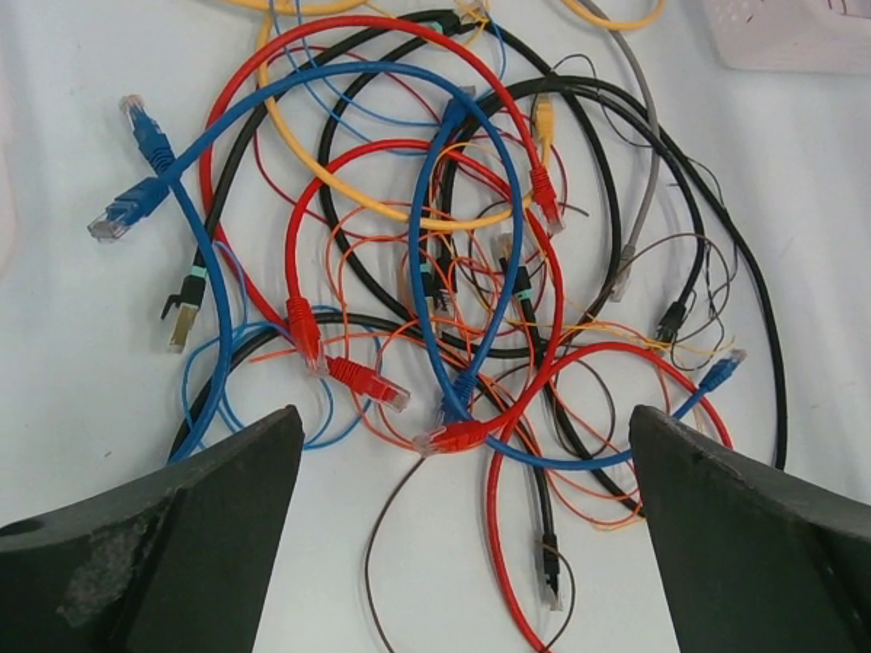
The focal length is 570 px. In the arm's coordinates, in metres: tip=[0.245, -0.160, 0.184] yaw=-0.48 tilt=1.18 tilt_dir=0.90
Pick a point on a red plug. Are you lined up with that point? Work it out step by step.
Red plug: at (356, 377)
Spot straight below the gripper: (331, 464)
Error right in the picture ≈ 0.005 m
Error up in the picture ≈ 0.042 m
Picture right, in the arm's axes = (cos(yaw), sin(yaw)) = (cos(-0.48), sin(-0.48)) = (0.887, -0.462)
Picture up, in the arm's axes = (-sin(yaw), cos(yaw)) = (0.462, 0.887)
Move = error right × picture right + error up × picture up = 0.005 × (0.887, -0.462) + 0.042 × (0.462, 0.887) = (0.024, 0.035) m
New position = tip + move = (0.245, -0.160) + (0.024, 0.035) = (0.269, -0.125) m
Length of the move = √(0.024² + 0.035²) = 0.042 m
Lined up (within 0.02 m)? 0.042 ≥ 0.02, so no
